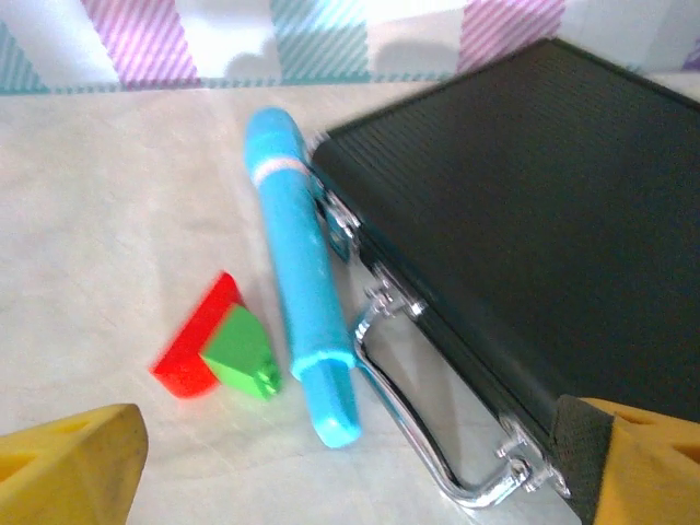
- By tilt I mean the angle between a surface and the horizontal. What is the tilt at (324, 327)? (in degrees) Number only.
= 19
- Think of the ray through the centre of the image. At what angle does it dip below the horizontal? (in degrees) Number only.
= 52
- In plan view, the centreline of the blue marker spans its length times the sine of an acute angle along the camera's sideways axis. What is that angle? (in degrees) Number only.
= 7
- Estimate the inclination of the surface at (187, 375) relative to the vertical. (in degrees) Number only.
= 3
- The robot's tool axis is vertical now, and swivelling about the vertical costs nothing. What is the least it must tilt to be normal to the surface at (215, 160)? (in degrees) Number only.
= 0
